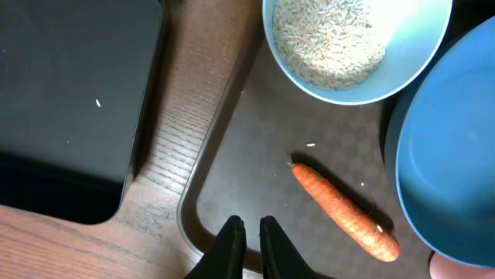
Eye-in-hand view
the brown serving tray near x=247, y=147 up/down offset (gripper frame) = 3.1 cm down.
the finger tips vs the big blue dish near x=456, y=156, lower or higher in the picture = Lower.
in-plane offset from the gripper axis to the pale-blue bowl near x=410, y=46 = 11.5 cm to the right, then 5.4 cm up.
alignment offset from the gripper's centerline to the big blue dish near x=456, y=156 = 19.2 cm to the right, then 4.2 cm down.
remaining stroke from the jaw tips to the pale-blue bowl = 11.8 cm.
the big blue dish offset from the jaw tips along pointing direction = 13.0 cm.
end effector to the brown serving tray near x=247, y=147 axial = 12.4 cm.
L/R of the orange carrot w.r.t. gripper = Right.
